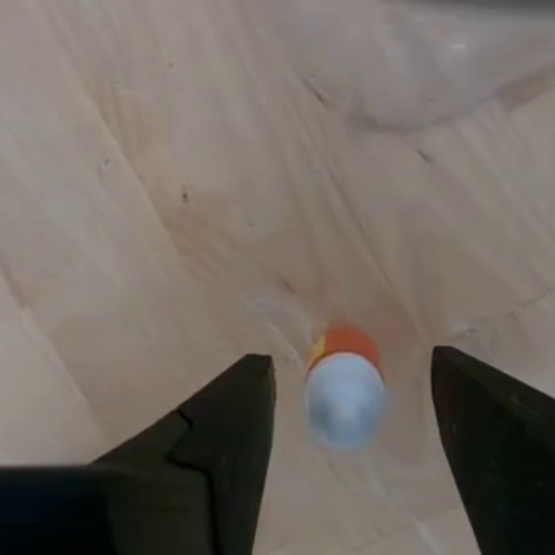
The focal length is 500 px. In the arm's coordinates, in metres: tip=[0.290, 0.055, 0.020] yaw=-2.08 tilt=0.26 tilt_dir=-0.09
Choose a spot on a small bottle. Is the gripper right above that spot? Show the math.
Small bottle: at (346, 386)
Spot straight below the gripper: (353, 364)
Gap right in the picture ≈ -0.001 m
Gap up in the picture ≈ -0.004 m
Picture right, in the arm's axes = (cos(yaw), sin(yaw)) = (cos(-2.08), sin(-2.08)) = (-0.487, -0.873)
Picture up, in the arm's axes = (-sin(yaw), cos(yaw)) = (0.873, -0.487)
Move = gap right × picture right + gap up × picture up = -0.001 × (-0.487, -0.873) + (-0.004) × (0.873, -0.487) = (-0.003, 0.003) m
Goal = tip + move = (0.290, 0.055) + (-0.003, 0.003) = (0.287, 0.058) m
Distance to move = √((-0.003)² + 0.003²) = 0.004 m
Lined up (within 0.02 m)? 0.004 < 0.02, so yes
